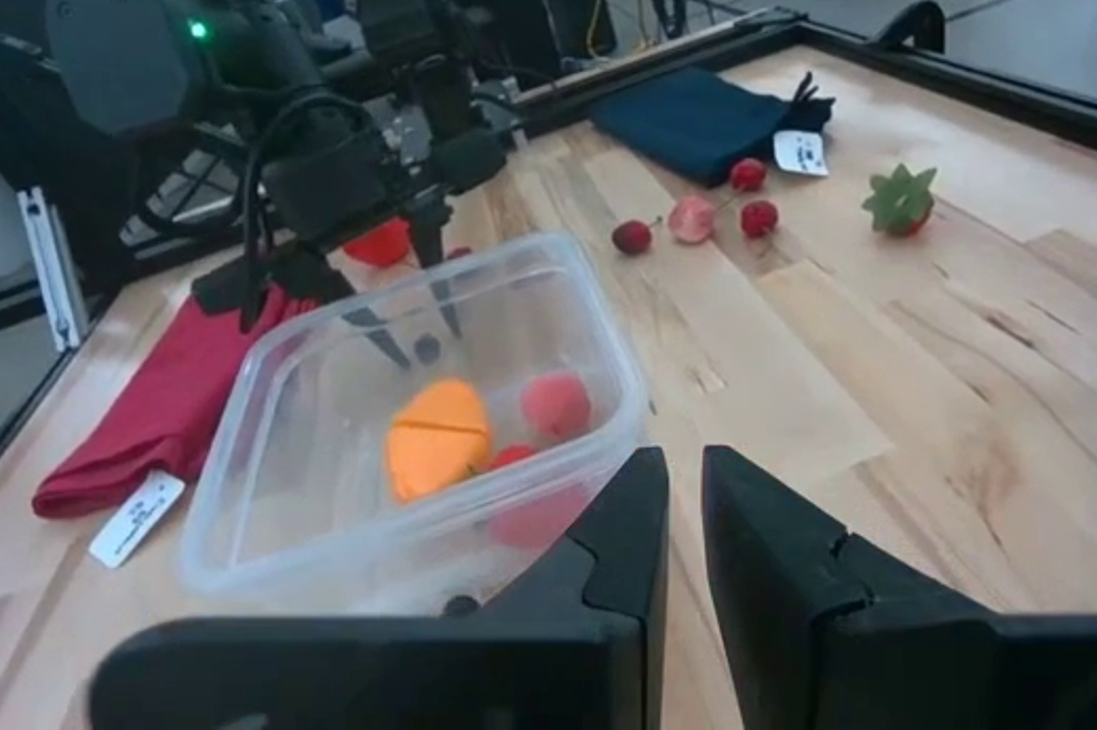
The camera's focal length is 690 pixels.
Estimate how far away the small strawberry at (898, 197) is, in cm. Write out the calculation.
Physical size ≈ 3.8 cm
Edges: (894, 235), (903, 166)
Size in pixels = √((903 - 894)² + (235 - 166)²) = 70 px
Depth = focal length × physical size / size in pixels = 690 × 3.8 / 70 = 37.5 cm
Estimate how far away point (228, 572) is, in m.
0.218
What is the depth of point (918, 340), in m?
0.321
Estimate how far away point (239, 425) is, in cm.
28.4
